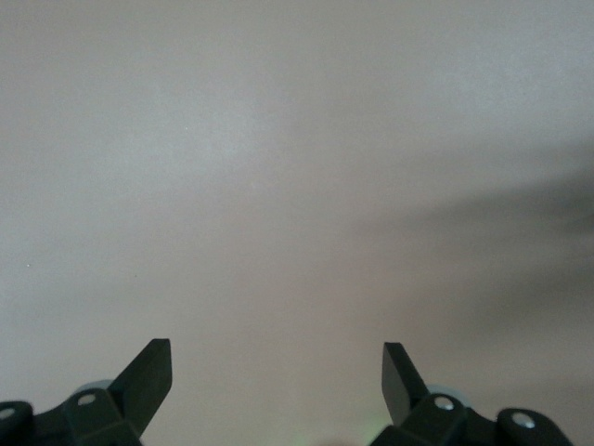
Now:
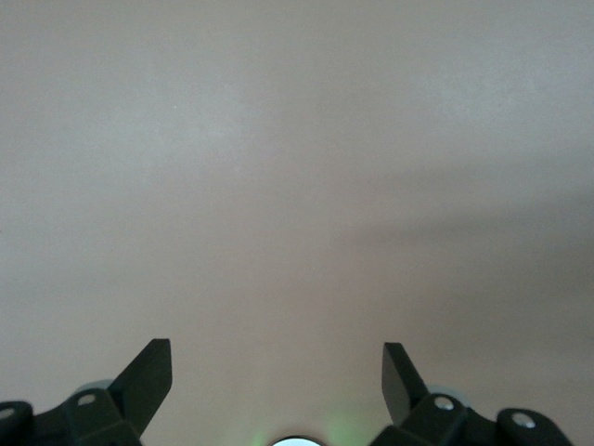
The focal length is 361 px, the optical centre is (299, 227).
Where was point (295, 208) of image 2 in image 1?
[316, 220]
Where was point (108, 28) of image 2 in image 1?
[114, 56]
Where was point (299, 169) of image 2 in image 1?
[316, 180]
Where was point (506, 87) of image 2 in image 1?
[531, 74]
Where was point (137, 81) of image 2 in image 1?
[147, 105]
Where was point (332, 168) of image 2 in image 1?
[351, 176]
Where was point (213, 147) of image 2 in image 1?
[227, 164]
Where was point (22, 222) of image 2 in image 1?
[49, 254]
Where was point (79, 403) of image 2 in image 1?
on the gripper
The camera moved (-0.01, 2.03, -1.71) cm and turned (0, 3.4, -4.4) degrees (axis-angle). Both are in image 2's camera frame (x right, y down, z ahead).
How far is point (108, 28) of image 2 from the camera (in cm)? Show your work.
Same point in image 1: (114, 56)
Lens distortion: small
Without the rotation = (114, 56) rotated by (0, -3.4, 4.4) degrees = (100, 36)
Shift in x = 100 − 108 = -8 px, too small to triangulate
Depth ≈ 54.8 cm
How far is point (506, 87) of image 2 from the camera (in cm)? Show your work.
Same point in image 1: (531, 74)
Lens distortion: small
Without the rotation = (531, 74) rotated by (0, -3.4, 4.4) degrees = (512, 96)
Shift in y = 96 − 87 = 9 px, too small to triangulate
Depth ≈ 55.3 cm
